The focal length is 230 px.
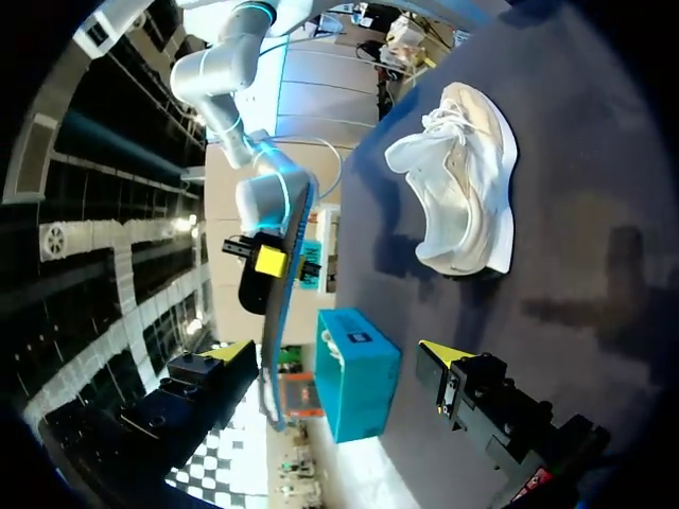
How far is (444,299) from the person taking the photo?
357mm

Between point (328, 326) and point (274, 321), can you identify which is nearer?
point (274, 321)

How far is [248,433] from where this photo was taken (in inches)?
198.22

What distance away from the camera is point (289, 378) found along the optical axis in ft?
11.169

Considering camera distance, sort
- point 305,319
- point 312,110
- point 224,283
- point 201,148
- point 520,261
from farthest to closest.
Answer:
point 201,148 > point 305,319 > point 224,283 > point 312,110 > point 520,261

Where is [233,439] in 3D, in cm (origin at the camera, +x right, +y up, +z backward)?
(-321.9, -558.1, -471.7)

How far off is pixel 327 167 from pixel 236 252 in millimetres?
2099

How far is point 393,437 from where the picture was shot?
0.441m

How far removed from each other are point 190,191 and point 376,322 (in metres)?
7.308

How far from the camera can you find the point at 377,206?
660 mm

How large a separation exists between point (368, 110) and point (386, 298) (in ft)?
7.829

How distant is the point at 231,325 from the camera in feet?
8.280

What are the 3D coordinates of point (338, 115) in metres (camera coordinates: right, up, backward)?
(0.014, 1.568, -2.068)

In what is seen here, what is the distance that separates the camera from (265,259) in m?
0.207

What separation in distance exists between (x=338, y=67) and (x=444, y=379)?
2.929 metres

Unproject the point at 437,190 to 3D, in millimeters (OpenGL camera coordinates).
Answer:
(136, 95, -275)

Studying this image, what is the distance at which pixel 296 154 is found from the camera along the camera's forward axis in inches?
80.35

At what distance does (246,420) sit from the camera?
5.358 meters

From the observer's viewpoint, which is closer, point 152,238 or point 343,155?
point 343,155

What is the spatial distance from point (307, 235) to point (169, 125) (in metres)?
5.266

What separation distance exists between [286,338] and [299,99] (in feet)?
9.402

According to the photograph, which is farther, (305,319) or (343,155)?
(305,319)

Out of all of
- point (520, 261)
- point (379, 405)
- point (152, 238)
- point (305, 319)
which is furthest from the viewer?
point (152, 238)
